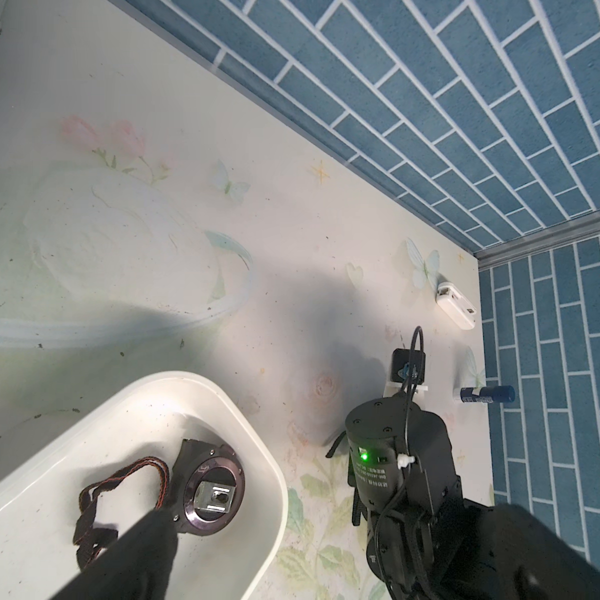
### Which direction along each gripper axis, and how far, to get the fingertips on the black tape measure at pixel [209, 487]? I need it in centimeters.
Go 9.9 cm to the left, 14.4 cm down and 12.2 cm forward.

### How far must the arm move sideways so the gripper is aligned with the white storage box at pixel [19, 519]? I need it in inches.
Best guess: 8.0 in to the left.

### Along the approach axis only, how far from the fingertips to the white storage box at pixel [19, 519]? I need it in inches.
3.0 in along the approach axis.

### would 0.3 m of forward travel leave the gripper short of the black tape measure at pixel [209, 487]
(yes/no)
no

